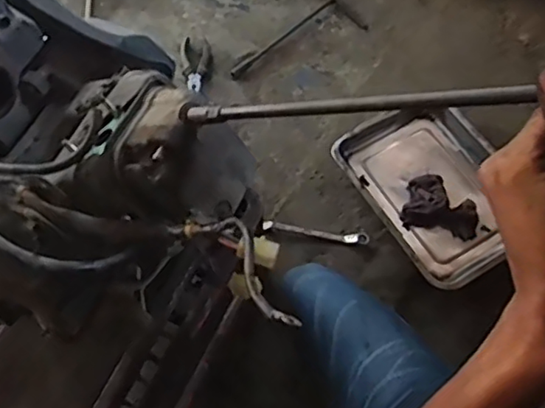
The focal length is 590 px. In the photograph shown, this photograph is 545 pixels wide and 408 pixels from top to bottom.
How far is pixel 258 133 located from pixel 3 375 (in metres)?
0.669

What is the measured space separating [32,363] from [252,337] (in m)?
0.388

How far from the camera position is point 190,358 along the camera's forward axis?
0.760 m

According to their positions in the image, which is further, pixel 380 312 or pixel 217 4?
pixel 217 4

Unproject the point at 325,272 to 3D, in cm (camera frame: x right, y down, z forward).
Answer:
(8.5, 11.1, 95.7)

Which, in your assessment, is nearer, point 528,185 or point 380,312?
point 528,185

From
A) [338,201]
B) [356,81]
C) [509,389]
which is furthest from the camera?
[356,81]

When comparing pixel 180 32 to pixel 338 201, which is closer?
pixel 338 201

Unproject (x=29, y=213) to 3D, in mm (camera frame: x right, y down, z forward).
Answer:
(-203, 8, 487)

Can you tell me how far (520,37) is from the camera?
1.268m

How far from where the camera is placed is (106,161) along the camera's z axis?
1.614ft

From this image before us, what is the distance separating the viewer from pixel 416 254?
108.3cm

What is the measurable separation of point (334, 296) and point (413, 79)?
24.15 inches

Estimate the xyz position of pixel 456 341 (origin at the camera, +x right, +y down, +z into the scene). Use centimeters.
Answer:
(27.1, 20.3, 88.5)

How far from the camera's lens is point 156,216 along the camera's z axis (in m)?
0.515

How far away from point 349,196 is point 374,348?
1.289 feet

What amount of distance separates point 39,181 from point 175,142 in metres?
0.118

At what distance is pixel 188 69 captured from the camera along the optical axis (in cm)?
124.1

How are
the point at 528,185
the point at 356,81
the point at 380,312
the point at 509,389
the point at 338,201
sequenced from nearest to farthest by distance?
the point at 528,185, the point at 509,389, the point at 380,312, the point at 338,201, the point at 356,81

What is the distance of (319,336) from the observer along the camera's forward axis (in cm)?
84.8

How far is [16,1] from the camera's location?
602 millimetres

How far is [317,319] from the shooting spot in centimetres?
85.6

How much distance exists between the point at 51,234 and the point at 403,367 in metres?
0.479
